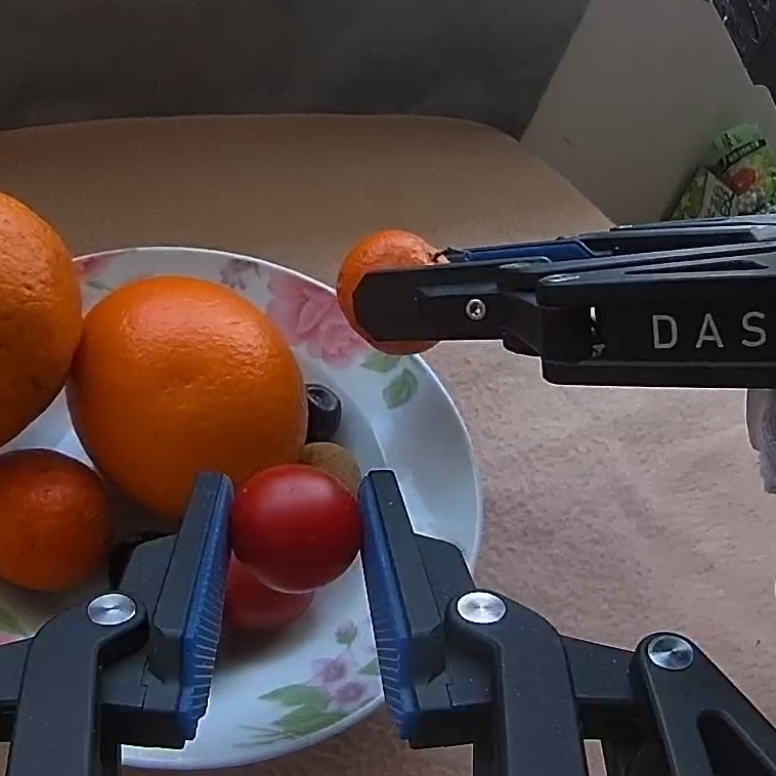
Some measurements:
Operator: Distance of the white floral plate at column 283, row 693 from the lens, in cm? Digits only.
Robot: 13.4
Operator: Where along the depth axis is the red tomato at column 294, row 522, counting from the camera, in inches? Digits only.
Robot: 4.3
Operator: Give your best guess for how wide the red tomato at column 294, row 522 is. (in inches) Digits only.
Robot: 1.0
